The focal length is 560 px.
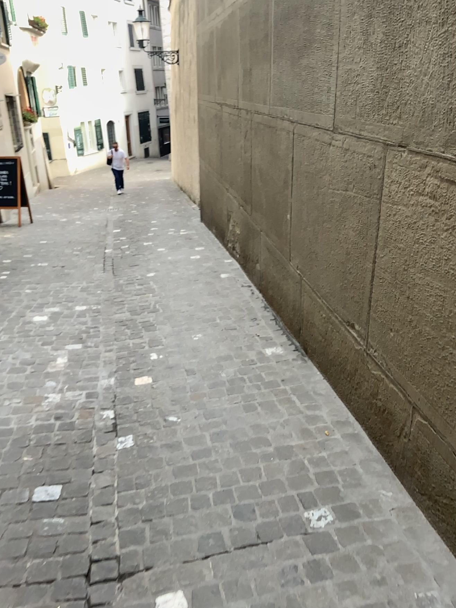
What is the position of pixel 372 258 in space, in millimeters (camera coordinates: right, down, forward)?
(606, -188, 2327)

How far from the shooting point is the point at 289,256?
11.9ft

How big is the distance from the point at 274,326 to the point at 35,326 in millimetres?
1806

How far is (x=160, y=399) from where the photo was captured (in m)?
3.07

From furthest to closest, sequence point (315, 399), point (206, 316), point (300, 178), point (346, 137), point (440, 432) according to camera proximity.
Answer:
point (206, 316) → point (300, 178) → point (315, 399) → point (346, 137) → point (440, 432)

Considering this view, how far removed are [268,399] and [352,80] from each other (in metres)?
1.61

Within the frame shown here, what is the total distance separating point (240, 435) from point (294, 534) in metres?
0.69

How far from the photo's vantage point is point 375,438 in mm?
2482

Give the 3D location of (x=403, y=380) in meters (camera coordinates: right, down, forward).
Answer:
(0.67, 0.29, 2.11)

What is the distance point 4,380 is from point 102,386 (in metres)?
0.62

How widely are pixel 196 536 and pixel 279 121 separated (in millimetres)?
2636

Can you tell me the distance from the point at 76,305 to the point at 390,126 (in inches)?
128

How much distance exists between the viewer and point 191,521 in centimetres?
212

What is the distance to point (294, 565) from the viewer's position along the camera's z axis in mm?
1873

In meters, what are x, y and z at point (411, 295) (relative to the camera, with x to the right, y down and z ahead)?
(0.66, -0.03, 2.00)

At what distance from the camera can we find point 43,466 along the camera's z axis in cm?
252

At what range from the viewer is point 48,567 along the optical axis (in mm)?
1938

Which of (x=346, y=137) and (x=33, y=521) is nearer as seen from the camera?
(x=33, y=521)

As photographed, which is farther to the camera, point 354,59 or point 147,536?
point 354,59

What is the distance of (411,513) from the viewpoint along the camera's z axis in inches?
81.4

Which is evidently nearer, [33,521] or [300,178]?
[33,521]

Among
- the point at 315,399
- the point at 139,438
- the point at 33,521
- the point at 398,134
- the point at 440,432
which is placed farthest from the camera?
the point at 315,399

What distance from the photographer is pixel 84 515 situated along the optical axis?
7.20 feet
